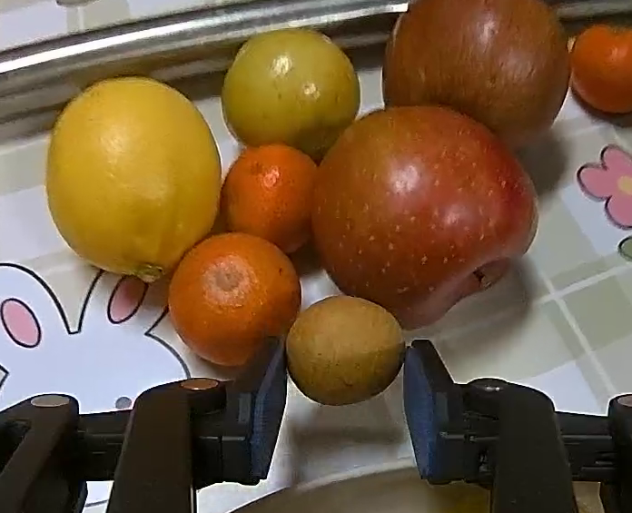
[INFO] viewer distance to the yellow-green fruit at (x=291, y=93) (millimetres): 222
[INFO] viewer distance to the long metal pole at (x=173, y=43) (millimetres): 252
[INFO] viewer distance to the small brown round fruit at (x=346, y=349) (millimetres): 138
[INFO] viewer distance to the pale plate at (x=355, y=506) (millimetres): 158
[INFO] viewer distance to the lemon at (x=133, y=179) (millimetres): 193
